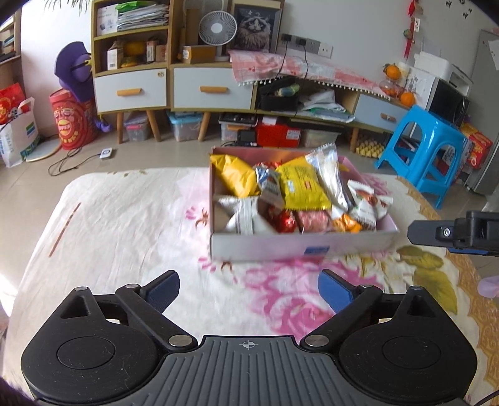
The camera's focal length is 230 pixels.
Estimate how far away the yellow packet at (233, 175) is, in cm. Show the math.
True span ≈ 4.3 cm
Edges: (224, 183), (247, 164)
Span in the image = √((247 - 224)² + (183 - 164)²) = 30 px
Depth = focal length · true span / span in the image = 230 · 4.3 / 30 = 33.0 cm
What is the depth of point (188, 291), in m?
0.238
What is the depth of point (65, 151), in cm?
98.9
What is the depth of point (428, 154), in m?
0.831
